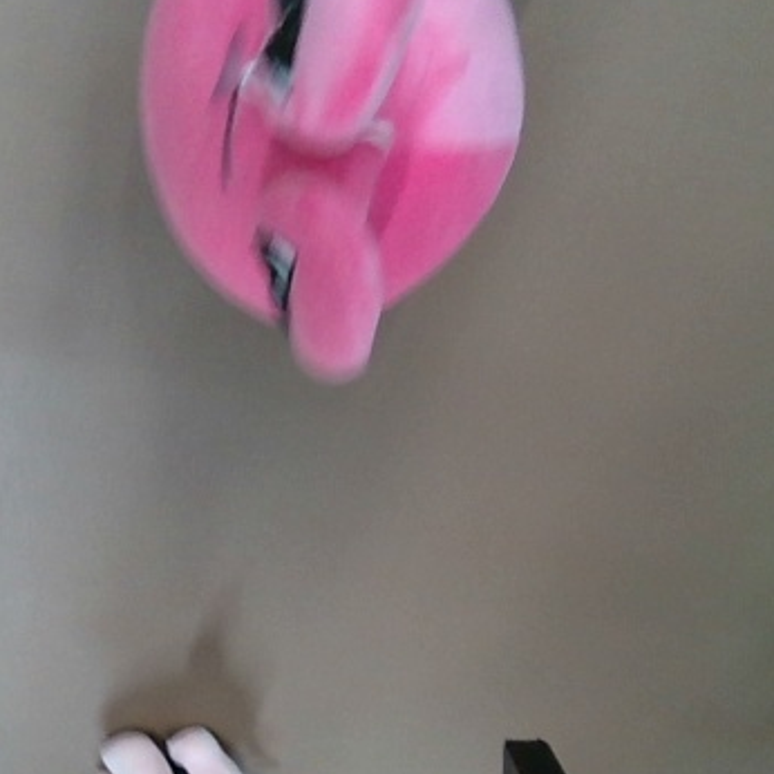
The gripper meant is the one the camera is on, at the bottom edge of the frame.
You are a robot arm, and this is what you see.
> Horizontal alignment with the pink toy at (332, 68) requires moving which way, left or right? Return JSON.
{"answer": "right"}
> What's the distance from my viewpoint to the pink toy at (332, 68)? (in centimeters) Return JSON.
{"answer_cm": 23.8}
> Along the gripper frame's vertical axis, how far is the pink toy at (332, 68) from where the gripper points? (in centimeters) Return JSON. Use signs: + is up.
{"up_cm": 15.3}
